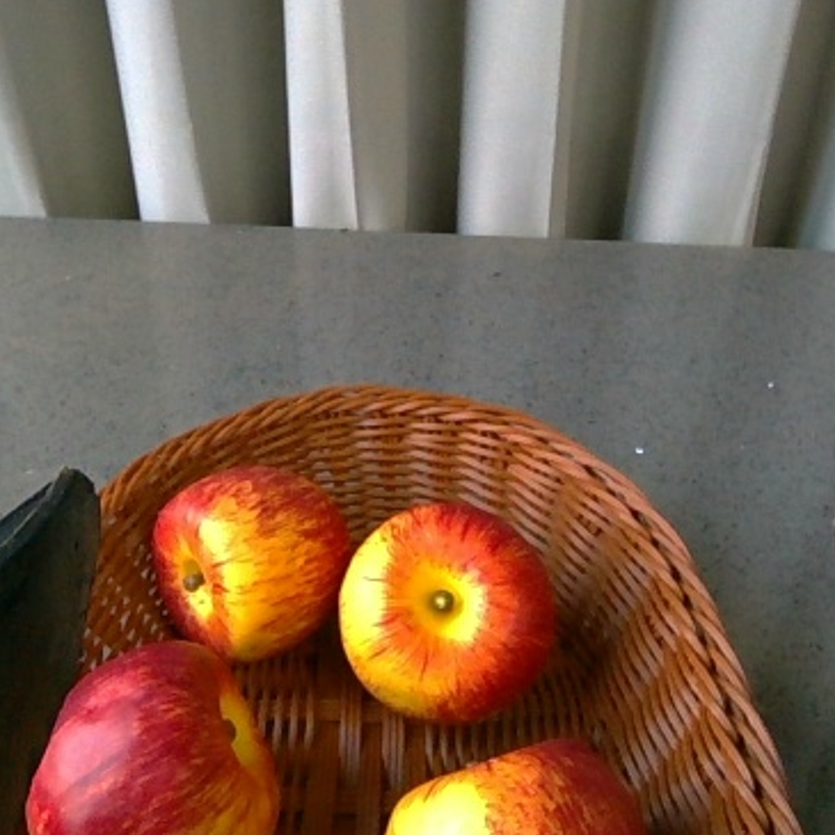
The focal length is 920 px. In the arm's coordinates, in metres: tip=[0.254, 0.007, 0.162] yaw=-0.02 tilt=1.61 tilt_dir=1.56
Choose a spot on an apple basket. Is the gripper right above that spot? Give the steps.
Apple basket: at (643, 682)
Where the gripper would land: below the picture
Error right in the picture: about 0.084 m
Error up in the picture: about 0.132 m
Picture right, in the arm's axes = (cos(yaw), sin(yaw)) = (cos(-0.02), sin(-0.02)) = (1.000, -0.020)
Picture up, in the arm's axes = (-sin(yaw), cos(yaw)) = (0.020, 1.000)
Move = error right * picture right + error up * picture up = 0.084 * (1.000, -0.020) + 0.132 * (0.020, 1.000) = (0.087, 0.130) m
New position = tip + move = (0.254, 0.007) + (0.087, 0.130) = (0.341, 0.137) m
Length of the move = sqrt(0.087^2 + 0.130^2) = 0.156 m
Lined up (within 0.02 m)? 0.156 >= 0.02, so no
